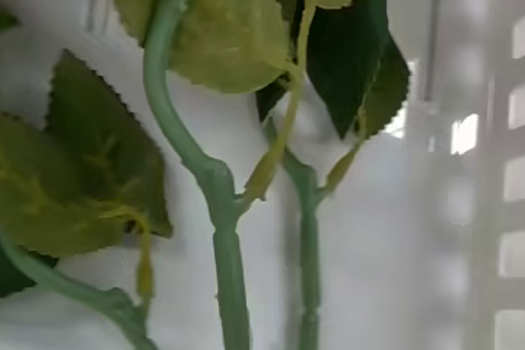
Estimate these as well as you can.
In real life, the serrated leaf @ (111, 152) is about five centimetres long.
Measured from the camera, the serrated leaf @ (111, 152) is sixteen centimetres away.
